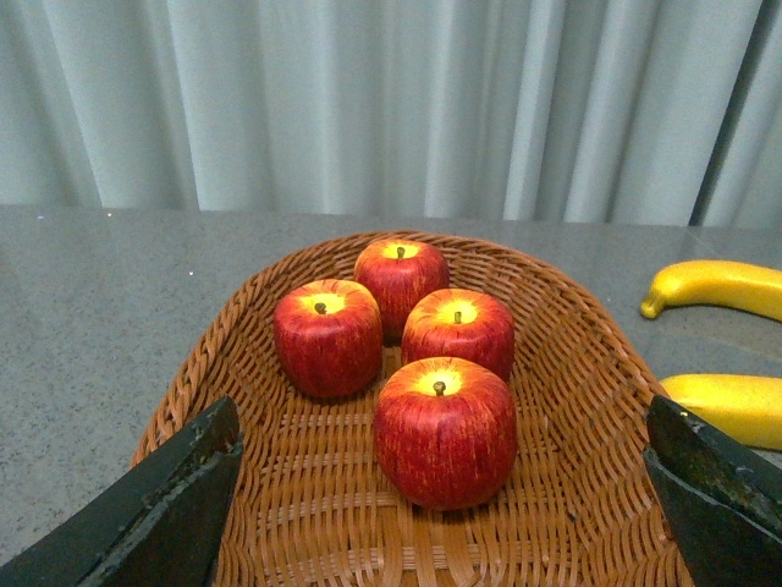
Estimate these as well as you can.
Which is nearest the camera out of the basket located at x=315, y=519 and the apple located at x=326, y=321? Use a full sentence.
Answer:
Between the basket located at x=315, y=519 and the apple located at x=326, y=321, the one closer to the camera is the basket.
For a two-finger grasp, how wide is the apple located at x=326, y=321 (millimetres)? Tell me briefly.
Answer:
The apple located at x=326, y=321 is approximately 64 mm in width.
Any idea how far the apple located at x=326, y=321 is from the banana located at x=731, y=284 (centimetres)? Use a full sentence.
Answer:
The banana located at x=731, y=284 lies at a distance from the apple located at x=326, y=321 of about 37.3 cm.
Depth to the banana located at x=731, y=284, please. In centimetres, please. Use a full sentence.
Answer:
From the lens, the banana located at x=731, y=284 is about 43.1 cm away.
